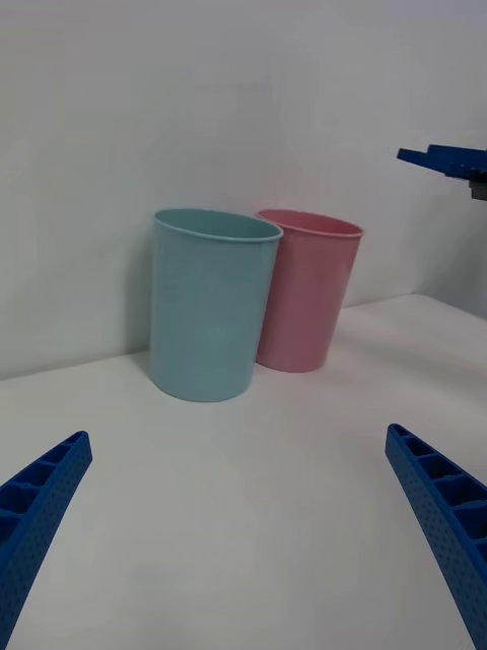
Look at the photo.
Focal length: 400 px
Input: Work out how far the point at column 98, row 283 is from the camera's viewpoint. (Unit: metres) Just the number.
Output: 0.533
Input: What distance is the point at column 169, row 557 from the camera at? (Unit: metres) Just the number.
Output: 0.312
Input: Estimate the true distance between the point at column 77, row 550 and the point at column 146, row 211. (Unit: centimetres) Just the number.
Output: 39.8
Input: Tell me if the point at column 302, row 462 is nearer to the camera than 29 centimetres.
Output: No
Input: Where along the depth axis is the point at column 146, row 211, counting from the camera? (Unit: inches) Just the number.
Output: 21.0
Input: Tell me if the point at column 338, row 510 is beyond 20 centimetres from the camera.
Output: Yes
